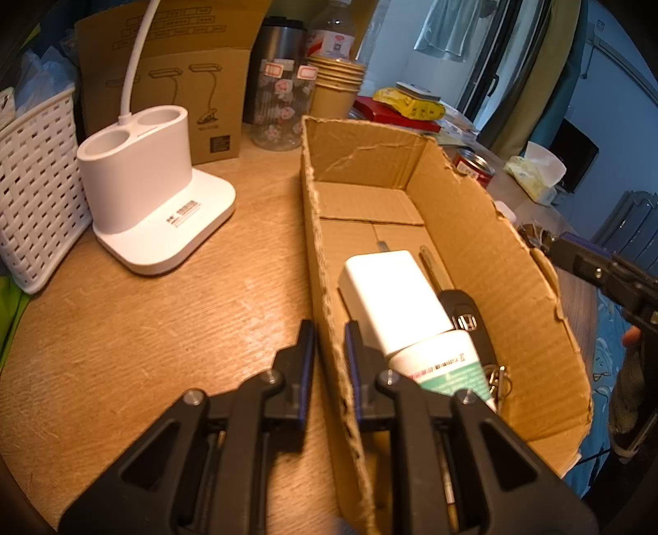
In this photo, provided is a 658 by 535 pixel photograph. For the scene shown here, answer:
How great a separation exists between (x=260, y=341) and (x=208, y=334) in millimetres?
29

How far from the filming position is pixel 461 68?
1210 millimetres

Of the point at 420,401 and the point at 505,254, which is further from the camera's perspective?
the point at 505,254

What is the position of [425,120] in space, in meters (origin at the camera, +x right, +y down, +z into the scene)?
(0.189, -0.278, 0.402)

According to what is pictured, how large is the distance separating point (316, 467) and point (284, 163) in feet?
0.854

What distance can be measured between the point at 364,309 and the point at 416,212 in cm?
14.2

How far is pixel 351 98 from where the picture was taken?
26.2 cm

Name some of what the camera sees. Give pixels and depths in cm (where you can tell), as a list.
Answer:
- car key (464, 312): 14.2 cm
- wooden table (144, 329): 11.1 cm
- cardboard box (472, 246): 16.2 cm
- white-and-green tube (444, 362): 9.1 cm
- white charger block (391, 296): 12.6 cm
- white basket (37, 185)

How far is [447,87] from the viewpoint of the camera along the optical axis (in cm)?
164.4

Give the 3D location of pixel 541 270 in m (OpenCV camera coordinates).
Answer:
(0.124, 0.004, 0.106)

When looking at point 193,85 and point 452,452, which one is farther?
point 193,85

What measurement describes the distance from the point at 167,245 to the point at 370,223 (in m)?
0.155

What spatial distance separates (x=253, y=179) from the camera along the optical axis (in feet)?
0.719

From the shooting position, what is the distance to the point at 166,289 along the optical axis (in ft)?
0.427

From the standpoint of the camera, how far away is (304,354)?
93mm

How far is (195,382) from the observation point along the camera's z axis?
0.103 m

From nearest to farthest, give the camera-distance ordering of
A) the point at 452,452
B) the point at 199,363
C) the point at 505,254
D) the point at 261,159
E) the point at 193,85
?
the point at 452,452 → the point at 199,363 → the point at 505,254 → the point at 193,85 → the point at 261,159

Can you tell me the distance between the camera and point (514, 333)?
0.120 metres
